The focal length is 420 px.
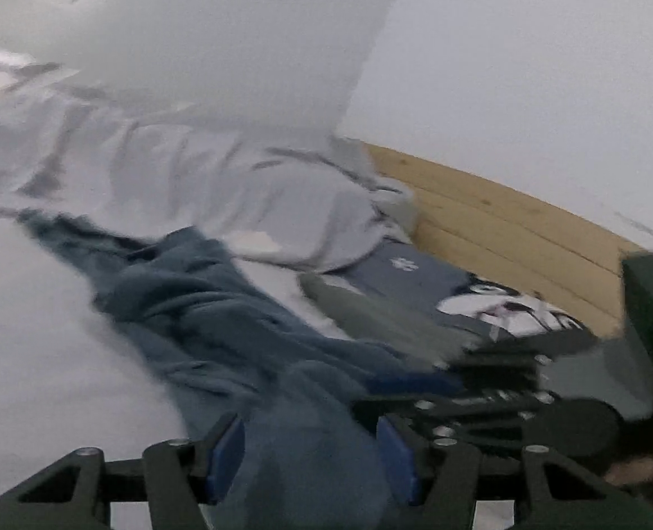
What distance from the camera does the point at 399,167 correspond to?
4.548ft

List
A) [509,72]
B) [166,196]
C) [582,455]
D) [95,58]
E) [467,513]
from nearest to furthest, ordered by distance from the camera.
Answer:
[467,513]
[582,455]
[166,196]
[95,58]
[509,72]

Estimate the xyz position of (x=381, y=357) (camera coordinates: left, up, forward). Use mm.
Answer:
(-44, -73, 329)

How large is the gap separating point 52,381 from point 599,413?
0.302 m

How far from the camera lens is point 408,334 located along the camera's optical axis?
22.83 inches

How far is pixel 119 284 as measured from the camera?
295mm

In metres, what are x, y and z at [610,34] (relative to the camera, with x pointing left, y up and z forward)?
(-0.884, 0.762, 0.945)

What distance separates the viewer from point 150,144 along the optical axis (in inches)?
32.93

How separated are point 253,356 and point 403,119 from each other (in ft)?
4.518

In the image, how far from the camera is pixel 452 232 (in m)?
1.208

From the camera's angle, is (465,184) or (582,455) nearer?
(582,455)

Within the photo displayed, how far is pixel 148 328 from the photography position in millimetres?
294

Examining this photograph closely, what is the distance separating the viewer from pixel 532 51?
3.731 feet

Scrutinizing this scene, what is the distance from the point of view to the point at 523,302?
76.5 cm

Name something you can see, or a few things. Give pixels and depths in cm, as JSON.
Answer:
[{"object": "wooden board", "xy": [513, 220], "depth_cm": 107.9}]

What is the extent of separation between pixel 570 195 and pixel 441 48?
77.2 centimetres

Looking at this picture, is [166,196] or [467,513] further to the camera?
[166,196]

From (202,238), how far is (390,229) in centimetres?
74.3
